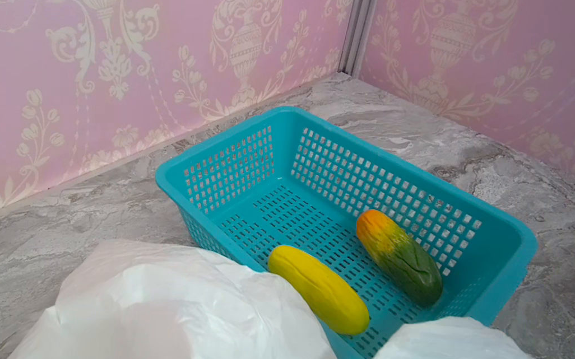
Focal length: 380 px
depth from camera for the point at (490,269)
Answer in mm. Format: JSON Answer: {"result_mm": 463}
Is it the case that the point at (161,153) lies farther from the camera than the point at (229,114)? Format: JSON Answer: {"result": false}
Could you tell me how far apart the point at (531,151) and the point at (4,266) really are? Answer in mm. Format: JSON Answer: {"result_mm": 920}
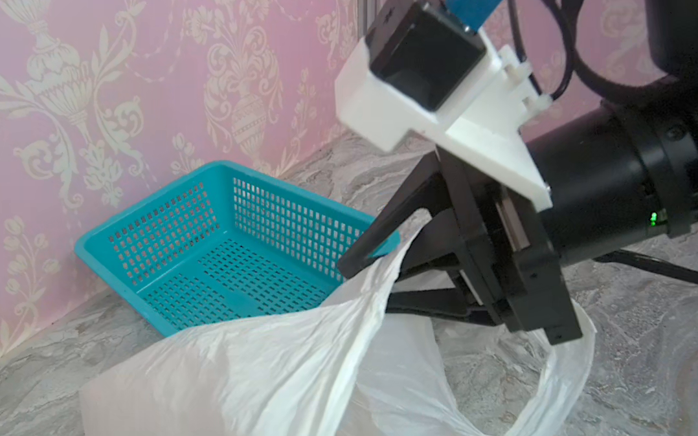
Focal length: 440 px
depth from camera for the point at (537,150)
Answer in mm. Format: JSON Answer: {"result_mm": 215}
Is it the case that the point at (210,141) lies farther from the camera than the point at (143,306)? Format: JSON Answer: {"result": true}
Could you tell me how far apart the point at (691,341) and the point at (133,257) really are? Answer in mm. Format: JSON Answer: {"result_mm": 664}
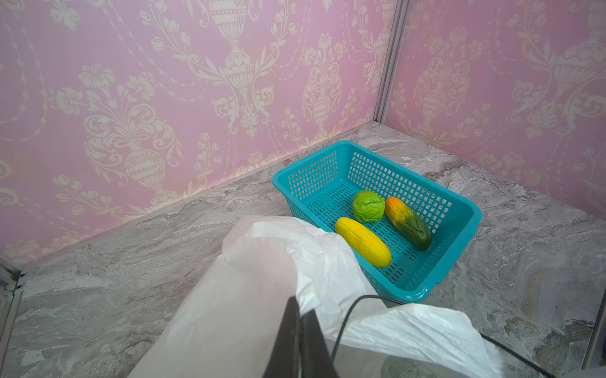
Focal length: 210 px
depth from camera for the point at (92,80)
Answer in mm. Format: JSON Answer: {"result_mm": 400}
Is it the case that the point at (128,85) lies farther from the camera than the point at (184,107)? Format: JSON Answer: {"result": false}
Could you tell me how far apart the point at (193,175) and the point at (160,286) really are? Answer in mm. Format: JSON Answer: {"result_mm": 283}
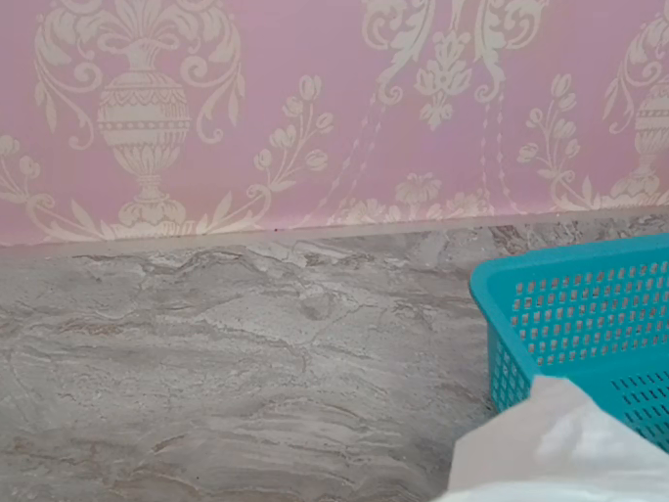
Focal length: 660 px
depth from camera for the point at (520,260)
Answer in mm. Format: JSON Answer: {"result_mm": 502}
Is it the case that the point at (155,454) lies farther from the camera than the point at (577,2)? Format: JSON Answer: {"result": false}
Could you tell me how far apart the point at (254,99) and the point at (396,346) really are? Answer in mm. Format: JSON Answer: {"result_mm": 246}
